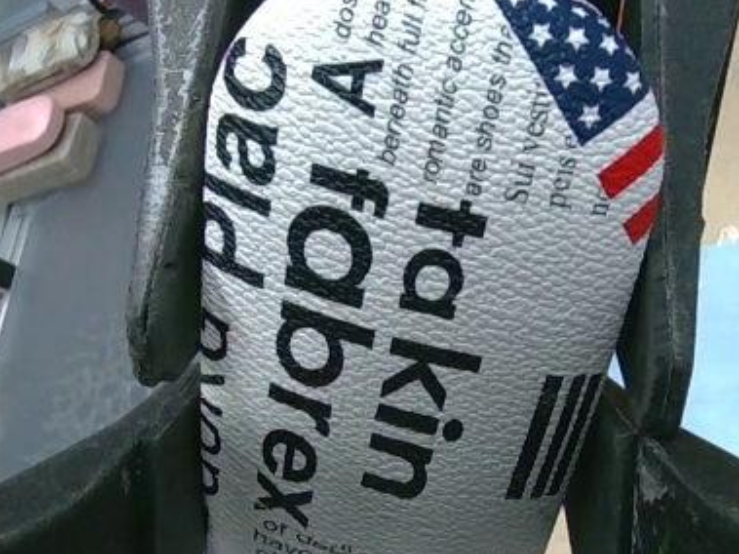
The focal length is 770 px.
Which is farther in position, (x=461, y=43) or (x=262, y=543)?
(x=262, y=543)

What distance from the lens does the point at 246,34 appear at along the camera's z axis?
0.10 meters

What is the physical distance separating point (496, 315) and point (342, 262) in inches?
0.83

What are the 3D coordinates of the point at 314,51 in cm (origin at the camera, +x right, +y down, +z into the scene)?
(-0.6, -2.7, 9.2)

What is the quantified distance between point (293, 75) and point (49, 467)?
5.6 centimetres

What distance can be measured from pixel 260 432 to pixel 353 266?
0.03 m

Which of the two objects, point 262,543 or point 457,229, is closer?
point 457,229

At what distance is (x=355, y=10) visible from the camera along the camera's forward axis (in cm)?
9.0

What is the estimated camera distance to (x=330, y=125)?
9.4cm

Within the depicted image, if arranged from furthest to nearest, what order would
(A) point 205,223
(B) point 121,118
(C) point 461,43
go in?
(B) point 121,118 > (A) point 205,223 > (C) point 461,43

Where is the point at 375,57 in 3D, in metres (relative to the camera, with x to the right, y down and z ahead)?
(0.001, -0.026, 0.090)

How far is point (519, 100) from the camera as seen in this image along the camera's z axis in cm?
8.9

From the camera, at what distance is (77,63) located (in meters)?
0.76

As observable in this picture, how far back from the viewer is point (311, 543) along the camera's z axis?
12.4 centimetres

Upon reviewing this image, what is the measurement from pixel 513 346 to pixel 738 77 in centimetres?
48.2

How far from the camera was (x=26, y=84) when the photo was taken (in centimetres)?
79.0

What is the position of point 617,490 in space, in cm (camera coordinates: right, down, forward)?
(3.4, 2.9, 10.2)

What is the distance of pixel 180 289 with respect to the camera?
0.11 m

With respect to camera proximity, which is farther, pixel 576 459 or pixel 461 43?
pixel 576 459

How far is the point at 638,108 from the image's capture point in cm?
9.1

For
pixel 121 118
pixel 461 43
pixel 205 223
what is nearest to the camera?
pixel 461 43

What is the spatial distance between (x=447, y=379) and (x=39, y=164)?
0.73 m

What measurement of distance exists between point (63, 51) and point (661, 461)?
0.79 metres
